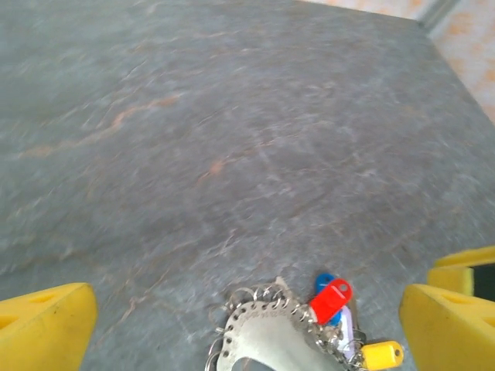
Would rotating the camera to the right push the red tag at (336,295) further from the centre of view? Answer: no
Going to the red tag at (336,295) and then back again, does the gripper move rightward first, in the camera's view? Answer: yes
